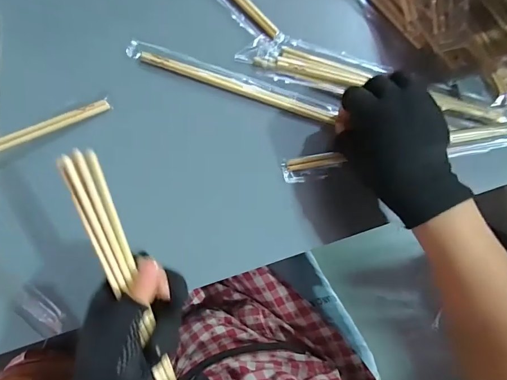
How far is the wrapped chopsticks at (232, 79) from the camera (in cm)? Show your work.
Opposite edges: (128, 46), (336, 118)
Actual size ≈ 23.9 cm
Size in the image = √((336 − 128)² + (118 − 46)²) = 220 px
Focal length ≈ 340 px
Depth = focal length × actual size / size in the image = 340 × 23.9 / 220 = 36.9 cm
